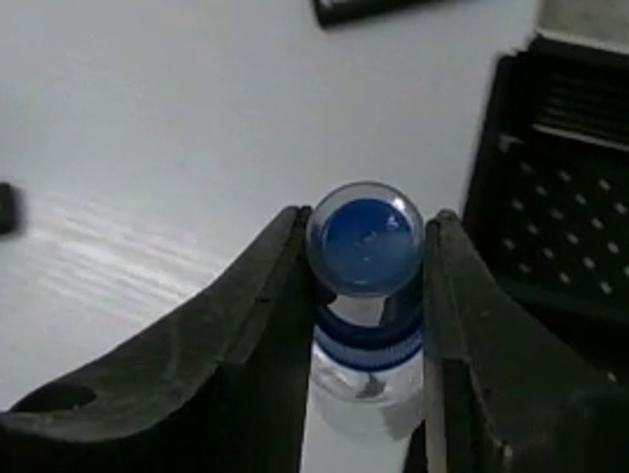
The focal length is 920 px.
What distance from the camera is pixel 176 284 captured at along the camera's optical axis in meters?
0.413

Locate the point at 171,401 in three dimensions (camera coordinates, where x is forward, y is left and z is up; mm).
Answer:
(77, 11, -13)

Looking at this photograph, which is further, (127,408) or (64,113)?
(64,113)

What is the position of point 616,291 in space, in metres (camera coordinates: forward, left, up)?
(0.376, -0.125, -0.023)

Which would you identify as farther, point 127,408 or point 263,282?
point 263,282

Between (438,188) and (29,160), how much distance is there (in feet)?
0.620

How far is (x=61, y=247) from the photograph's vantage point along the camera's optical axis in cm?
42.5

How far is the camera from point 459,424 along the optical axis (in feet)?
0.111

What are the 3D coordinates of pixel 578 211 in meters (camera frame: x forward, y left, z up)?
(0.385, -0.112, 0.010)

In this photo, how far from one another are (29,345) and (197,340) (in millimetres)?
345

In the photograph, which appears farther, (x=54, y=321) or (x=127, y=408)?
(x=54, y=321)

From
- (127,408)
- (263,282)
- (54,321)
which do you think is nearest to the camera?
(127,408)

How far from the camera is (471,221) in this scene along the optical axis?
11.28 inches

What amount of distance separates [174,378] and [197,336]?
0.012 m

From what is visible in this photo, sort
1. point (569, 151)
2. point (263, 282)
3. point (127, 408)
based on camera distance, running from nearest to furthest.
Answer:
point (127, 408) → point (263, 282) → point (569, 151)

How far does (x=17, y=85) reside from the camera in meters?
0.443

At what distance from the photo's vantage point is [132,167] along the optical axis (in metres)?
0.426

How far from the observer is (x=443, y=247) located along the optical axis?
11.9cm

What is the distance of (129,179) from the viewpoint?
0.425 m

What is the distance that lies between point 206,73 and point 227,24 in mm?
26

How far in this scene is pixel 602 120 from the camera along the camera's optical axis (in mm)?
342

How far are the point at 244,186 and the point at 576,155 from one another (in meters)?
0.147

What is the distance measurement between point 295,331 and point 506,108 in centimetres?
22.4
